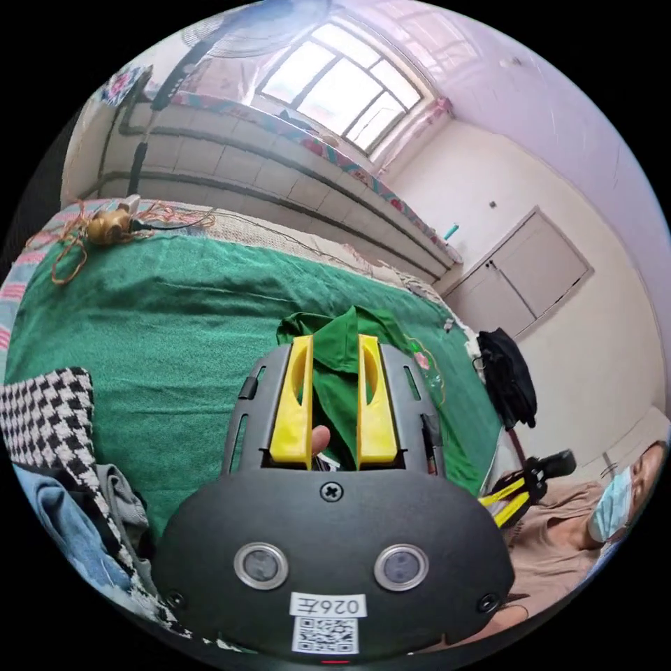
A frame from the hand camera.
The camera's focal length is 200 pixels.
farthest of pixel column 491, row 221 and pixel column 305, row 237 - pixel column 491, row 221
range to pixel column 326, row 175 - 98 cm
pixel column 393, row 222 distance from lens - 152 cm
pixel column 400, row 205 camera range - 136 cm
